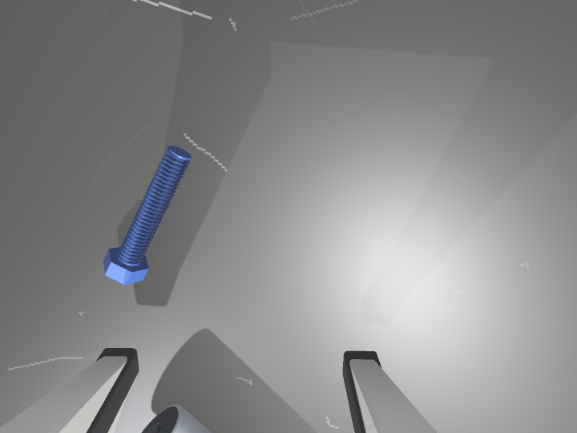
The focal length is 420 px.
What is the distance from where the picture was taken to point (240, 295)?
0.114 meters

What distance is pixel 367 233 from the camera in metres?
0.107

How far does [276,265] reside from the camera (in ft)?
0.362

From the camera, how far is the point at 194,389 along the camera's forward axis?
0.410 feet

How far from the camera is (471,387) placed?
12.2 cm

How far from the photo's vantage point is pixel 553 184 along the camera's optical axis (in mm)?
101

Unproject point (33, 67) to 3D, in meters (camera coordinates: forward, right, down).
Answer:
(0.095, -0.057, -0.033)

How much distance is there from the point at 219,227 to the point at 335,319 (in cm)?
4.0

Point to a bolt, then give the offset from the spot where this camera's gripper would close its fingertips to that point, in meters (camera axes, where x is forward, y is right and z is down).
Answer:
[147, 220], offset (-0.011, -0.021, -0.037)

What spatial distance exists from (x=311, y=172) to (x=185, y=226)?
0.035 m

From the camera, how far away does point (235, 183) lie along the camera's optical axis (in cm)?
10.3

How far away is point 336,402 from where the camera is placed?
4.93 inches

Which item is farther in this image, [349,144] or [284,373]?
[284,373]

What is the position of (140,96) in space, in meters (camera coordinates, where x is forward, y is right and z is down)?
(0.097, -0.034, -0.027)

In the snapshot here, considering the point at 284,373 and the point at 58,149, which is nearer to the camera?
the point at 58,149

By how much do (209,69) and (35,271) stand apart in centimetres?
7.1
